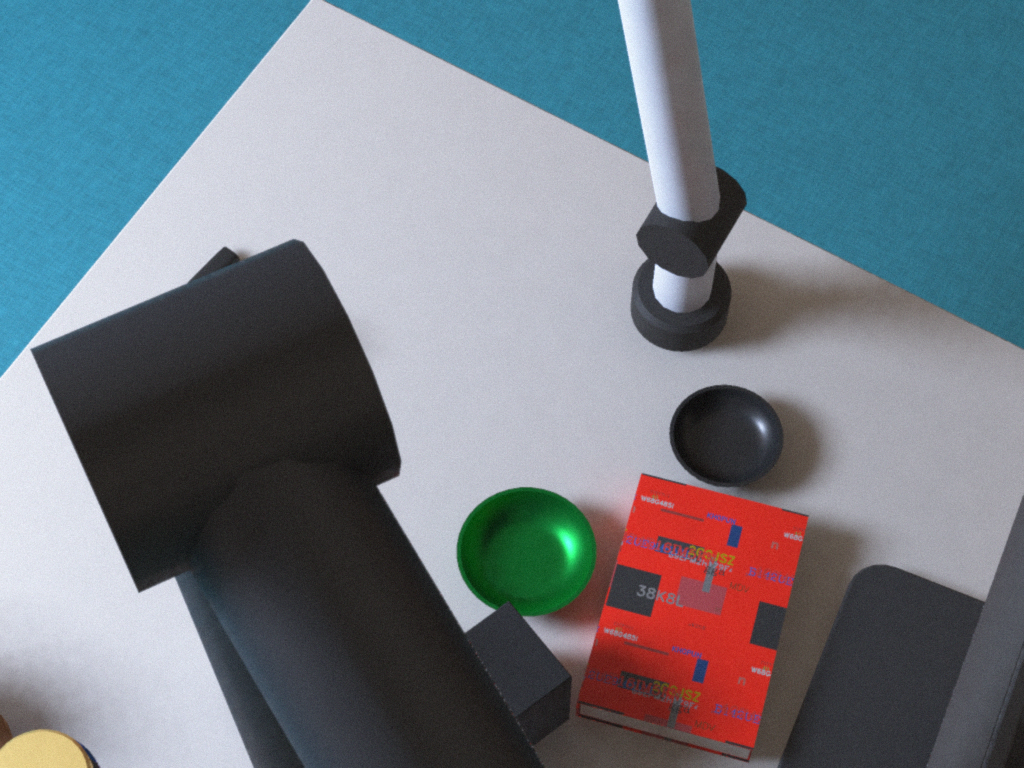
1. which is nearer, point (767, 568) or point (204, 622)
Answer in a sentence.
Between point (204, 622) and point (767, 568), the nearer to the camera turns out to be point (204, 622).
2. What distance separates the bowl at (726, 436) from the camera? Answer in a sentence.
The camera sees the bowl at (726, 436) at a depth of 5 feet.
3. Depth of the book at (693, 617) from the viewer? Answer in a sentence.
From the lens, the book at (693, 617) is about 4 feet away.
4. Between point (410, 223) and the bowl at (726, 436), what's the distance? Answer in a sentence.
Measured in 3D, the distance from point (410, 223) to the bowl at (726, 436) is 1 foot.
